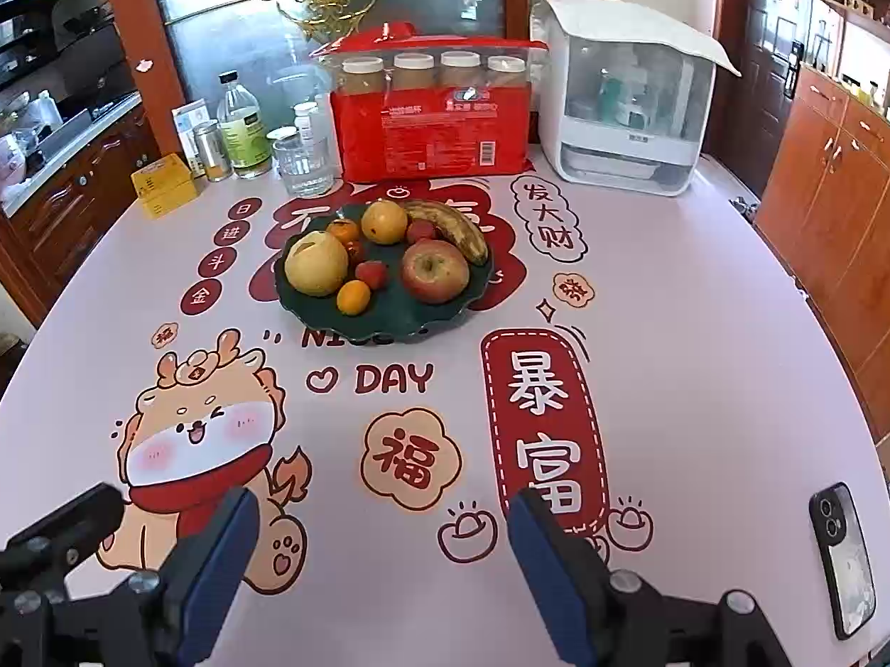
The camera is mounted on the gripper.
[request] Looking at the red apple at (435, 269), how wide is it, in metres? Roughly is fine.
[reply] I'd put it at 0.07 metres.
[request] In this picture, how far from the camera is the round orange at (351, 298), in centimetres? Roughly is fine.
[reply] 43 centimetres, roughly.
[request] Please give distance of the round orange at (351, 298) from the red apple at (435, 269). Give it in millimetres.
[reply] Estimated: 87 millimetres.
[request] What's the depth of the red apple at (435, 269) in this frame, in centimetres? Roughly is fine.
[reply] It's roughly 40 centimetres from the lens.
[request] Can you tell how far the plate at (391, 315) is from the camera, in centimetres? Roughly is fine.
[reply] Its depth is about 44 centimetres.
